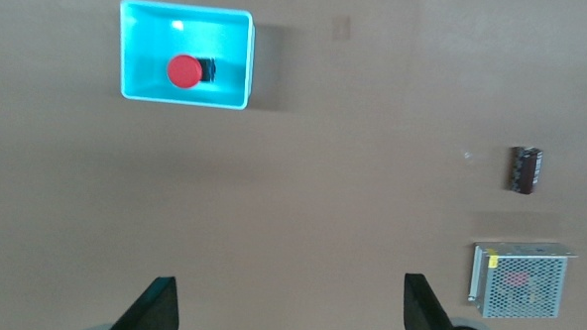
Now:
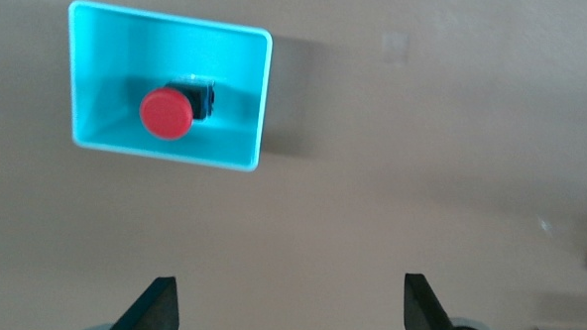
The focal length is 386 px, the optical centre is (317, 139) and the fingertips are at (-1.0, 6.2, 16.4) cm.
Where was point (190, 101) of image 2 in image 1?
[200, 63]
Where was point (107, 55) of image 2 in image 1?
[144, 40]
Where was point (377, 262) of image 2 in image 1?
[342, 191]
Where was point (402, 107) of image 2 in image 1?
[350, 69]
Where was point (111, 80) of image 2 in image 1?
[146, 57]
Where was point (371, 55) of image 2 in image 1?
[325, 33]
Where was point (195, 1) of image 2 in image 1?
[201, 2]
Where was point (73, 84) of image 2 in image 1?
[123, 56]
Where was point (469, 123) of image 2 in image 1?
[400, 78]
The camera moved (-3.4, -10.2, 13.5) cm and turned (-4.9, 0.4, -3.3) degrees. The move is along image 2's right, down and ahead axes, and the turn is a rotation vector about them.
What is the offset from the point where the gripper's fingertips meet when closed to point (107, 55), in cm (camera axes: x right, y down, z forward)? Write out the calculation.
In image 1: (144, 40)
Lens distortion: small
With the camera's turn undone = (144, 40) rotated by (4.9, -0.4, 3.3) degrees = (143, -7)
Disparity in y = -7 − 55 = -62 px
Pixels from centre = -7 − 139 = -146 px
Depth = (focal length × move down − pixels from centre × move ahead) ÷ disparity = (386 × (-10.2) − (-146) × 13.5) ÷ (-62) = (-3937.2 − (-1971)) ÷ (-62) = -1966.2 ÷ (-62) = 31.7 cm
Right of the camera ≈ -17.4 cm
Down from the camera ≈ -6.9 cm
From the fingertips = (right, down, depth) − fingertips = (-17.4, -6.9, 31.7) − (-1.0, 6.2, 16.4) = (-16.4, -13.1, 15.3) cm
Between the fingers? no
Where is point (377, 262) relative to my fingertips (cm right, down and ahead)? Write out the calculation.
In image 1: (342, 191)
Lens distortion: small
With the camera's turn undone = (342, 191) rotated by (4.9, -0.4, 3.3) degrees = (337, 159)
Disparity in y = 159 − 262 = -103 px
Pixels from centre = 159 − 139 = 20 px
Depth = (focal length × move down − pixels from centre × move ahead) ÷ disparity = (386 × (-10.2) − 20 × 13.5) ÷ (-103) = (-3937.2 − 270) ÷ (-103) = -4207.2 ÷ (-103) = 40.8 cm
Right of the camera = (x − centre x) × depth ÷ focal length = (377 − 317) × 40.8 ÷ 386 = 6.3 cm
Down from the camera = (y − centre y) × depth ÷ focal length = (262 − 139) × 40.8 ÷ 386 = 13.0 cm
From the fingertips = (right, down, depth) − fingertips = (6.3, 13.0, 40.8) − (-1.0, 6.2, 16.4) = (7.3, 6.8, 24.4) cm
Between the fingers? no
